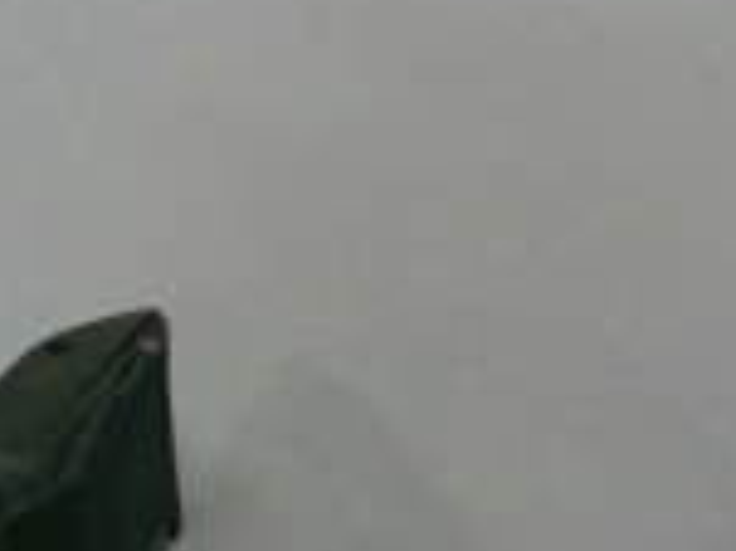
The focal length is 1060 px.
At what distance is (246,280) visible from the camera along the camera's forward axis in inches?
4.88

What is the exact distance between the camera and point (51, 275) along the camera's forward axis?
126 mm

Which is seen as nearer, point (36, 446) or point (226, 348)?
point (36, 446)

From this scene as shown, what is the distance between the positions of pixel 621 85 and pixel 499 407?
0.05 metres

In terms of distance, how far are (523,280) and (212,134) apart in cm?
4.3

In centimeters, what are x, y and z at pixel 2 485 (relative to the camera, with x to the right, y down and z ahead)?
(-2.1, 1.2, 6.4)

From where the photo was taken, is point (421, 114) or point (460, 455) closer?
point (460, 455)

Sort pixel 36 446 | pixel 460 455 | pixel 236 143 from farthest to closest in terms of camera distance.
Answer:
pixel 236 143
pixel 460 455
pixel 36 446

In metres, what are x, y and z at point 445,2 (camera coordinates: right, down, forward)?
(0.011, -0.037, 0.144)

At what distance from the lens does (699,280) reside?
4.73 inches

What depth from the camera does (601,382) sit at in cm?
11.5

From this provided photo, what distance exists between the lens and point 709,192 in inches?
4.97

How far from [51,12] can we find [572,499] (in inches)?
3.71

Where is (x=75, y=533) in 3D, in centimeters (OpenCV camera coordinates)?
(-1.8, 1.7, 6.9)

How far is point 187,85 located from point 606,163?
5.4cm

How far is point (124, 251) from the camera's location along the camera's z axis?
0.417ft

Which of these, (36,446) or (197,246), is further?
(197,246)

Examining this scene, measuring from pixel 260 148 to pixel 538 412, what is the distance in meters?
0.05

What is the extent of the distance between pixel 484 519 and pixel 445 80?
0.190 ft

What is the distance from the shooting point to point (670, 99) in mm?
134

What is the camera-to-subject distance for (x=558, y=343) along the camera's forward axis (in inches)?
4.62

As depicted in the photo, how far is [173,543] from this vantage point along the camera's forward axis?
10.9 cm

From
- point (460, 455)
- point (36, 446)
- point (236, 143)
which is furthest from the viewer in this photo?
point (236, 143)
